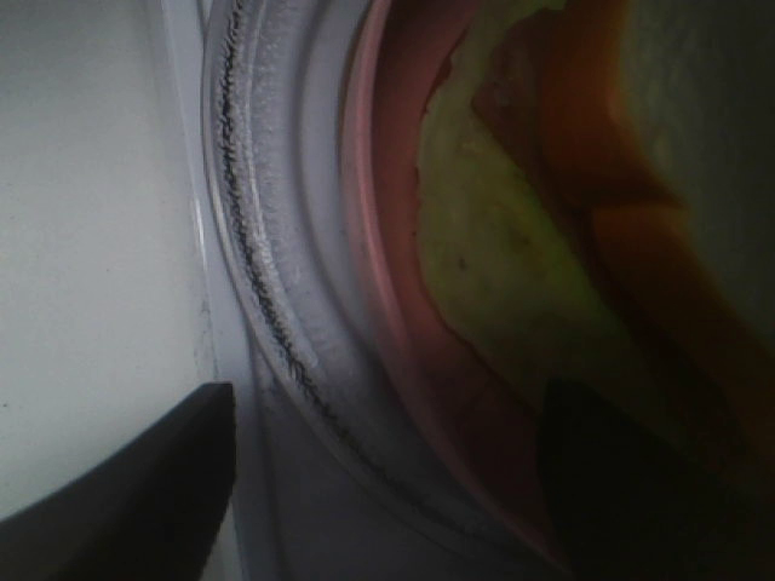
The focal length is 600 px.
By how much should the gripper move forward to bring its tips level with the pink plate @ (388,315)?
Estimated 8 millimeters.
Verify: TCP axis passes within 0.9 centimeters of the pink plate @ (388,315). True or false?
False
